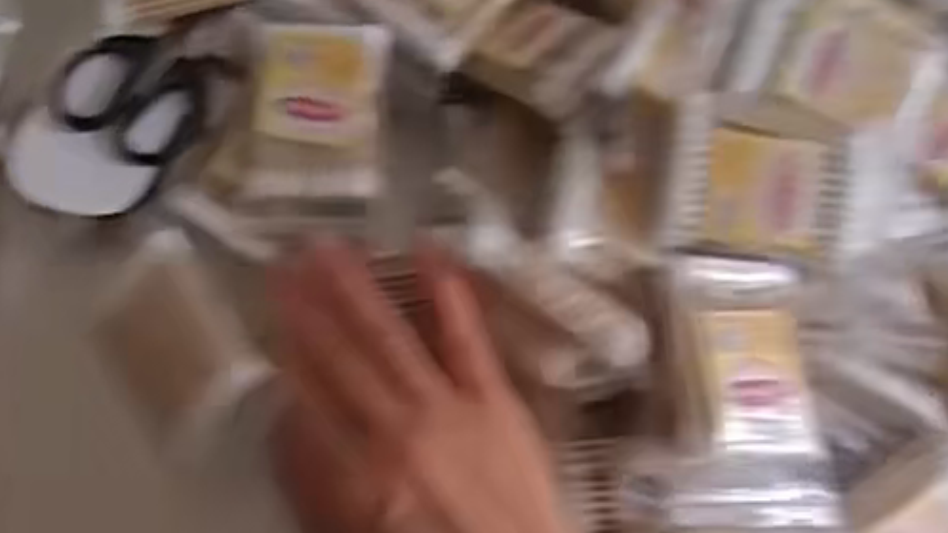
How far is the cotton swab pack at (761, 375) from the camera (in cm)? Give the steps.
Edge pixels: (741, 259), (759, 527)
Actual span ≈ 9.6 cm
Span in pixels = √((759 − 741)² + (527 − 259)²) = 269 px
Focal length ≈ 1300 px
Distance = focal length × actual span / span in pixels = 1300 × 9.6 / 269 = 46.4 cm
